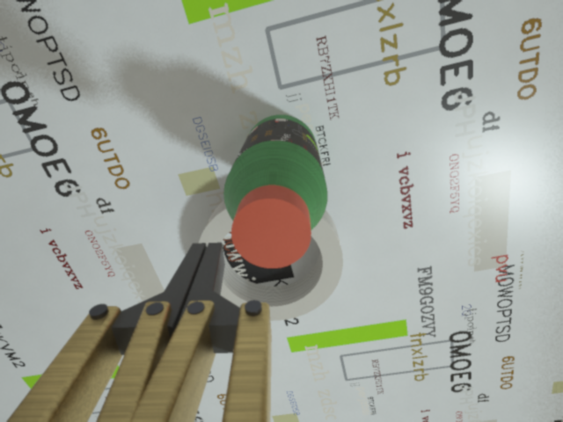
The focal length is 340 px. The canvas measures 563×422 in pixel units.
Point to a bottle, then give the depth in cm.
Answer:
(275, 192), 12.5 cm

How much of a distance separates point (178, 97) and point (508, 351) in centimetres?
34.5

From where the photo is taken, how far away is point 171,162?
23.5 cm

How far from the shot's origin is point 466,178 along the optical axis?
0.765 ft

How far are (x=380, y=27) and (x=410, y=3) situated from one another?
0.75 inches

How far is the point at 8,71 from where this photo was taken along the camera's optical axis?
8.35 inches

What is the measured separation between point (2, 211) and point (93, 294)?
9.4cm

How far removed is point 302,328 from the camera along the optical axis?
298 mm

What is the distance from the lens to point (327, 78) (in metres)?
0.208

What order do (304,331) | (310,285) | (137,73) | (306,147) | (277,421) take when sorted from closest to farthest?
(306,147)
(137,73)
(310,285)
(304,331)
(277,421)

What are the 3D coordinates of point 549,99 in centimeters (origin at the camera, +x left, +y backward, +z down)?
(-16.6, -20.9, -6.9)

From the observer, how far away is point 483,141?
8.72 inches

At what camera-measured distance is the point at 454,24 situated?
0.193 meters

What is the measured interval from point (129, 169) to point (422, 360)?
0.299 m

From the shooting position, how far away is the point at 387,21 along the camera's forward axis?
0.194 metres

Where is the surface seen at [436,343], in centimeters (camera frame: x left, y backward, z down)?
(-13.8, -30.0, 11.8)

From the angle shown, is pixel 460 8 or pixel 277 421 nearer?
pixel 460 8

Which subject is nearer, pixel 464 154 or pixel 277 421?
pixel 464 154
